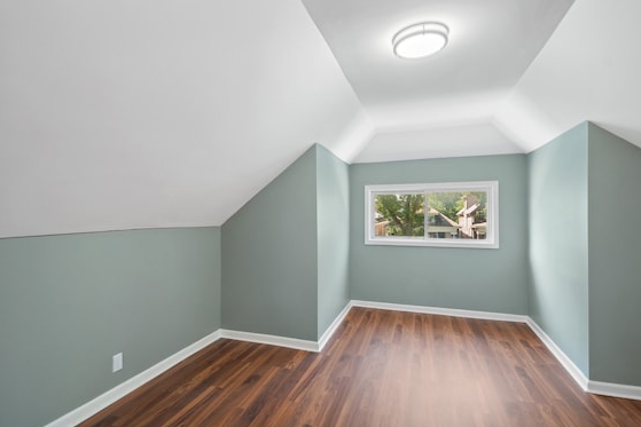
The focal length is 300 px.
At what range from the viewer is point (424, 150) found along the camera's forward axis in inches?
158

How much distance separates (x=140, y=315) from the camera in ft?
7.65

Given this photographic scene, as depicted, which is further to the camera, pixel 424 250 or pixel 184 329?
pixel 424 250

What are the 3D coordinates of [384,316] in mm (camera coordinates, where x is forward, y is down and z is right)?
(4006, 1357, 834)

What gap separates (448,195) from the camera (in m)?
4.24

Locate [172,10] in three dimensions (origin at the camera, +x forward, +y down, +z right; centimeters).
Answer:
(117, -82, -60)

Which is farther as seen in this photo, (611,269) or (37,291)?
(611,269)

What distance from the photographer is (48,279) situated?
1715 millimetres

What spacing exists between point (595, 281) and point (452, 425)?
1.53 m

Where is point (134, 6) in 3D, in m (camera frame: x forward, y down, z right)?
(1.06, -0.77, -0.69)

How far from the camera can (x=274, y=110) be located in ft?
7.03

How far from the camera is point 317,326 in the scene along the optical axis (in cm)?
300

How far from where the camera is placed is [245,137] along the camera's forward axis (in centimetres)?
218

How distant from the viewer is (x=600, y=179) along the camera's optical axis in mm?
2347

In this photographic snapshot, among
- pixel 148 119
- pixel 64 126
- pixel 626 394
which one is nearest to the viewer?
pixel 64 126

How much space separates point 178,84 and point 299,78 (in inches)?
34.4

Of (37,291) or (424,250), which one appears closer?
(37,291)

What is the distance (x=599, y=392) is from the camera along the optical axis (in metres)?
2.36

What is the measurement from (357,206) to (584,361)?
2776 mm

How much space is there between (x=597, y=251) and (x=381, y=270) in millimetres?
2356

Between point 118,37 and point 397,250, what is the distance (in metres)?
3.84

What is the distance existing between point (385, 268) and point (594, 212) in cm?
237

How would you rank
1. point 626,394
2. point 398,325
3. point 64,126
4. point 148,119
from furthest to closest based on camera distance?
point 398,325, point 626,394, point 148,119, point 64,126
